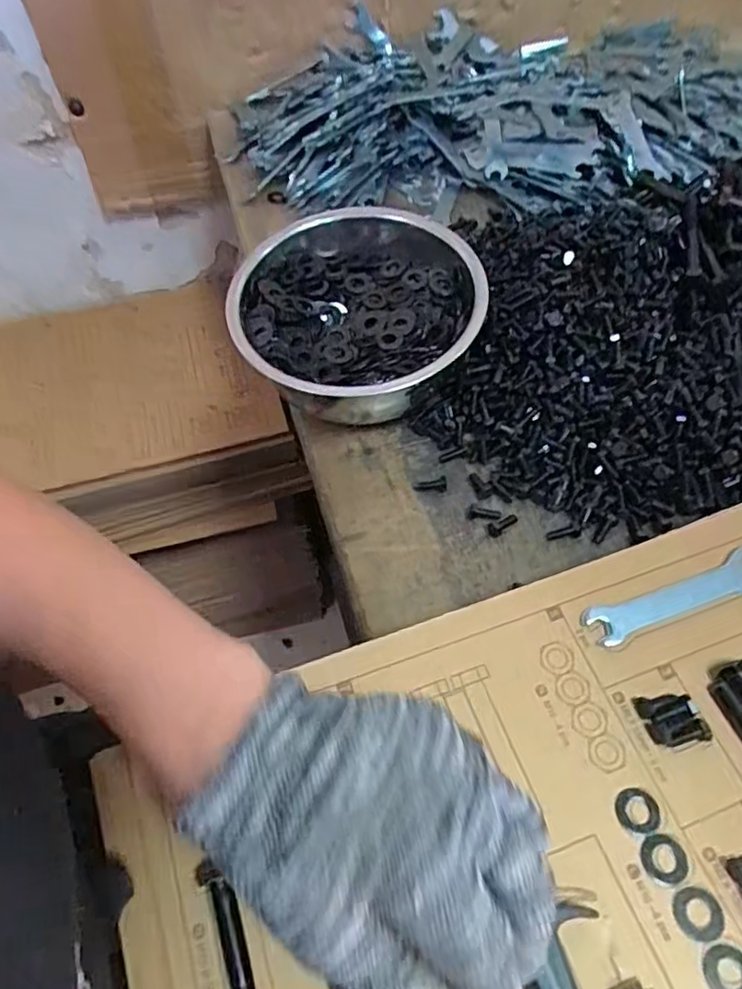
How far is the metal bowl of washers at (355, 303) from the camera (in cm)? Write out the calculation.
Edge pixels: (223, 310), (488, 308)
Actual size ≈ 18.9 cm
Size in pixels = √((488 - 223)² + (310 - 308)²) = 265 px
Focal length ≈ 640 px
Depth = focal length · actual size / size in pixels = 640 · 18.9 / 265 = 45.6 cm
